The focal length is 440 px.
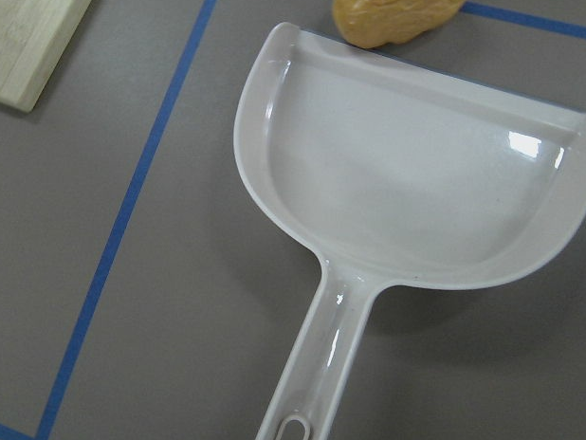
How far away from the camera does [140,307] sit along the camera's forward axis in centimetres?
31.5

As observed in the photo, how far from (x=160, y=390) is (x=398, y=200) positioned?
21.0cm

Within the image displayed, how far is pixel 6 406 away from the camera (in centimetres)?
31.1

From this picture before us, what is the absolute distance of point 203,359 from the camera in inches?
11.91

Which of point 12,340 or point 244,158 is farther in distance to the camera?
point 12,340

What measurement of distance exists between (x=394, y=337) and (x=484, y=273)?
0.229 feet

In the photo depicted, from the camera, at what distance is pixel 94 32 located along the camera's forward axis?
36.9cm

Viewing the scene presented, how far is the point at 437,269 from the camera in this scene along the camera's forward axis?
296 millimetres

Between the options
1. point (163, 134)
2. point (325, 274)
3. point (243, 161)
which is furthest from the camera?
point (163, 134)

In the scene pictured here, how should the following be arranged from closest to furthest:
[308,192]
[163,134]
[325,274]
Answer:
[325,274]
[308,192]
[163,134]

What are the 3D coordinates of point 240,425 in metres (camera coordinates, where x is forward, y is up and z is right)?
(0.291, -0.136, -0.035)

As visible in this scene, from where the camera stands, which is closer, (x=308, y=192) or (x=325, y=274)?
(x=325, y=274)

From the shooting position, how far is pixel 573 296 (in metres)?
0.284

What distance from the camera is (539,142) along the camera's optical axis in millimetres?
306

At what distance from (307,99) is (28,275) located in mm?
248

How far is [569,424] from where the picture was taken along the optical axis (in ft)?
0.882

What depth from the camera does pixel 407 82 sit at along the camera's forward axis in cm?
32.6

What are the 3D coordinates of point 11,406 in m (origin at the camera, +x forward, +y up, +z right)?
(0.311, -0.133, -0.201)

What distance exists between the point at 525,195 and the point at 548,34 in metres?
0.125

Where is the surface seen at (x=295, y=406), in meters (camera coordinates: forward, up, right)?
(0.222, -0.094, 0.001)

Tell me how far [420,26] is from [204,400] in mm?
303

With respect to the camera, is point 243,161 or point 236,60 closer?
point 243,161

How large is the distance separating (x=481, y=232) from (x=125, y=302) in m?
0.254
